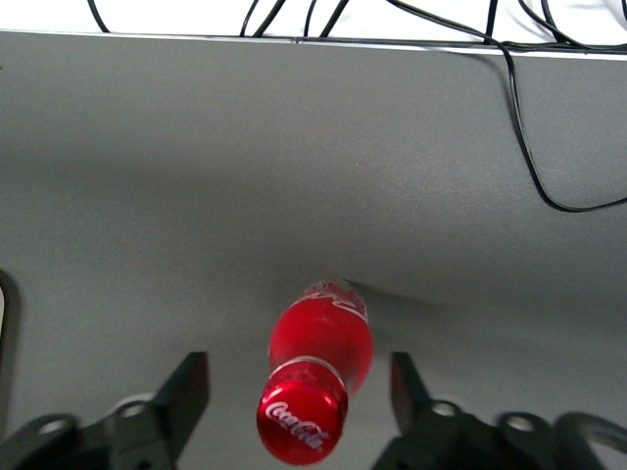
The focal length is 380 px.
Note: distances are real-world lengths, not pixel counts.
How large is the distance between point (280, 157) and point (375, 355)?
17.2 cm

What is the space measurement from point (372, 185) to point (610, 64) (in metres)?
0.199

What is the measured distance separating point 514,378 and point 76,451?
0.935 feet

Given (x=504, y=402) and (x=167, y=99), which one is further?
(x=167, y=99)

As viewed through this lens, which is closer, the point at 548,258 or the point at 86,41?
the point at 548,258

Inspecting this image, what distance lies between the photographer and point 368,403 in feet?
0.947

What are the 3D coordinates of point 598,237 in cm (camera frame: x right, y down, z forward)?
(21.0, 0.1, 28.0)

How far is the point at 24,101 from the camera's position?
31.6 centimetres

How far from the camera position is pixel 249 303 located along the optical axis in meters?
0.298

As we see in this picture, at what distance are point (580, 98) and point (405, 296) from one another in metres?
0.200

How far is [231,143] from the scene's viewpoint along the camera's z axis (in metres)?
0.302

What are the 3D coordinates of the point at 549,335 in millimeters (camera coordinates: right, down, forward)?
(174, 75, 281)

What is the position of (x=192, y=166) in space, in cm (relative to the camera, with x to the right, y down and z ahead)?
(-10.1, -5.6, 30.4)

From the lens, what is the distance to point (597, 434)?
251 mm

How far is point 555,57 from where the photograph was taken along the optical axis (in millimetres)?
284

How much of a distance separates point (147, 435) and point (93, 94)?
311mm

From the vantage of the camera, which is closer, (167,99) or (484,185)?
(484,185)

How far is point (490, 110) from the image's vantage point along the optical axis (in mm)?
288

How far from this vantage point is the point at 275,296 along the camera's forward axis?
297 mm

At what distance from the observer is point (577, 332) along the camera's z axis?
279mm

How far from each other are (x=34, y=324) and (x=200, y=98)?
23.3 centimetres
